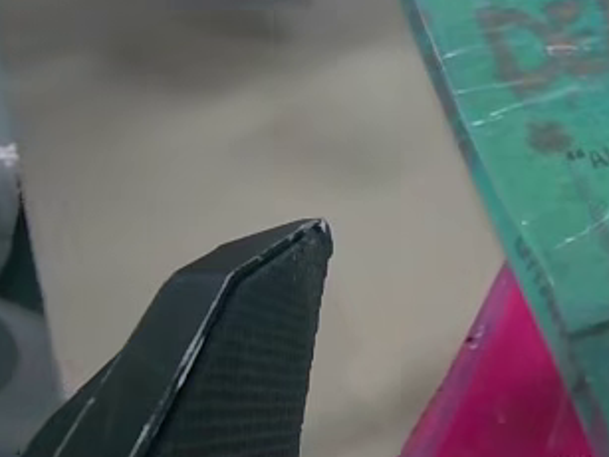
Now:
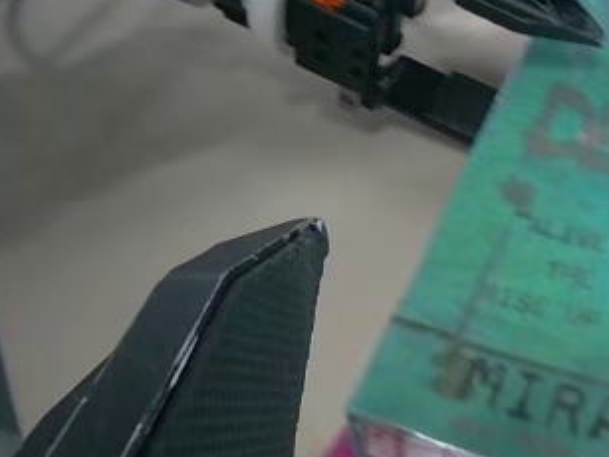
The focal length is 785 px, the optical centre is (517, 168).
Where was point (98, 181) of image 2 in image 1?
[131, 57]
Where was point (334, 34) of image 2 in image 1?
moved
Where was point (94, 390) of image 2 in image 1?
on the gripper
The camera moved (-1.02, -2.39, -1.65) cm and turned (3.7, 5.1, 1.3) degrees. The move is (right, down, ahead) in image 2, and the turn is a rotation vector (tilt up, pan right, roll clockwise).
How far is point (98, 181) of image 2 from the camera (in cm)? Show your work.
Match in image 1: (131, 57)
Lens distortion: small
Corrected for the turn = (131, 57) rotated by (-3.7, -5.1, -1.3) degrees = (41, 114)
Parallax in y = 114 - 181 = -67 px
Pixels from centre = 114 - 168 = -54 px
Depth = (focal length * move down - pixels from centre * move ahead) / parallax = (785 * (-2.39) - (-54) * (-1.65)) / (-67) = (-1876.15 - 89.1) / (-67) = -1965.25 / (-67) = 29.3 cm
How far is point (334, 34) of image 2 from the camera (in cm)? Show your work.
Match in image 1: it moved, so can't triangulate
Estimated depth ~ 26.8 cm
